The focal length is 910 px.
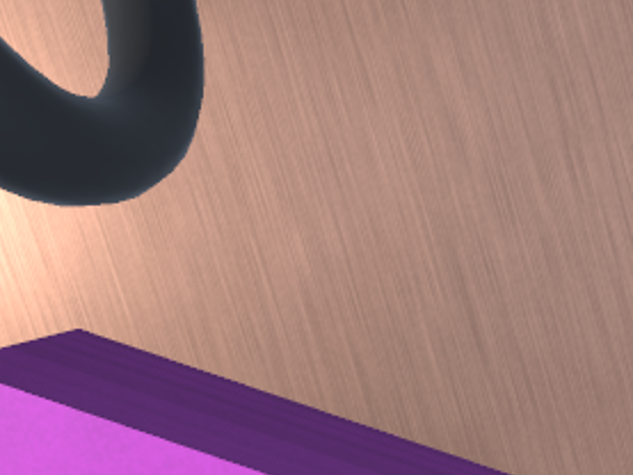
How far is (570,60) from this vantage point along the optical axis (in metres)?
0.118

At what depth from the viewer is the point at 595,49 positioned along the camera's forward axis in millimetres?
117

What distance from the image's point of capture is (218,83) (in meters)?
0.134

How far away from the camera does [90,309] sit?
0.142 meters

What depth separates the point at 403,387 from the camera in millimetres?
128

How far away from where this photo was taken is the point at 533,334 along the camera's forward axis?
0.121m
